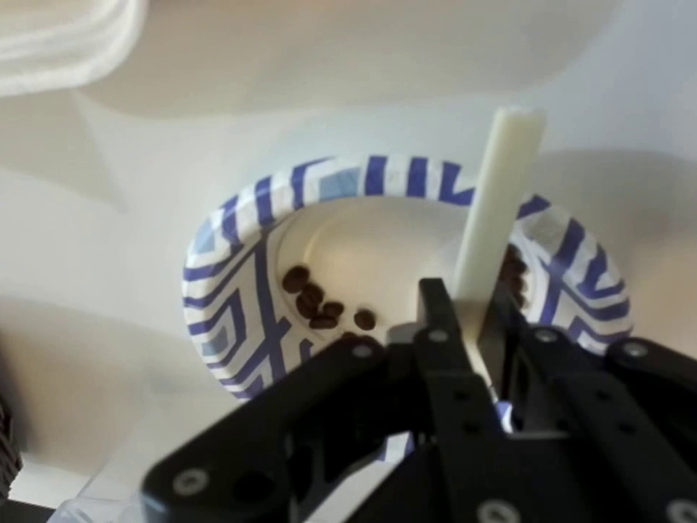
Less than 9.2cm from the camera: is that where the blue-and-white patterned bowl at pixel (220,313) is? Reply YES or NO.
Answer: NO
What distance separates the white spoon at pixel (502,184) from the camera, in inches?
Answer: The white spoon at pixel (502,184) lies at roughly 5in from the camera.
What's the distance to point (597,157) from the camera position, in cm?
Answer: Seen from the camera, point (597,157) lies at a depth of 16cm.
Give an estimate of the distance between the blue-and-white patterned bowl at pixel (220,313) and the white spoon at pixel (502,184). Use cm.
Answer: A straight line from the blue-and-white patterned bowl at pixel (220,313) to the white spoon at pixel (502,184) would be 11cm long.
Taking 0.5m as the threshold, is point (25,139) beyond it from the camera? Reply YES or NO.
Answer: NO
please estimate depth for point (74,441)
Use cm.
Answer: Seen from the camera, point (74,441) lies at a depth of 35cm.
